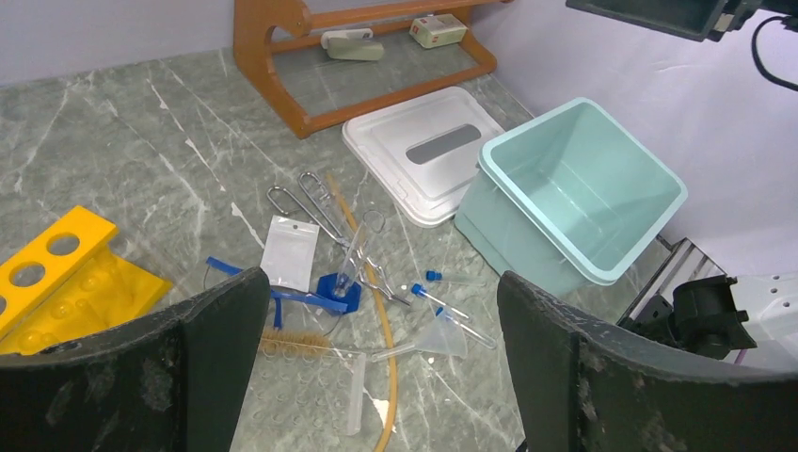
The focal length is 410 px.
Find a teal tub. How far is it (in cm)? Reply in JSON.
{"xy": [572, 200], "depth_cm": 69.8}
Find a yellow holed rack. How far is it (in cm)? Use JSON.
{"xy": [75, 291], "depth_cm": 38.4}
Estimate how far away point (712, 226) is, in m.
0.719
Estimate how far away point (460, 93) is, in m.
0.753
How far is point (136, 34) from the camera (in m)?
0.547
